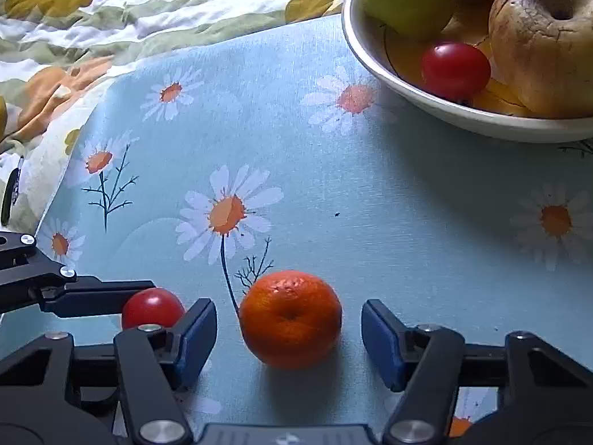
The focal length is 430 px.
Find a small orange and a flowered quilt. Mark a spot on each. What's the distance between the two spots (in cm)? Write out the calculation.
Small orange: pixel (288, 313), depth ≈ 14.1 cm
Flowered quilt: pixel (44, 40), depth ≈ 86.7 cm
Gap across the image ≈ 74.4 cm
Depth gap = 86.7 - 14.1 = 72.6 cm
Straight-line distance = sqrt(gap across the image^2 + depth gap^2) = sqrt(74.4^2 + 72.6^2) = 104.0 cm
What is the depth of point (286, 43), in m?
0.278
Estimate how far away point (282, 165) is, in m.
0.222
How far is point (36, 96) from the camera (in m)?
0.779
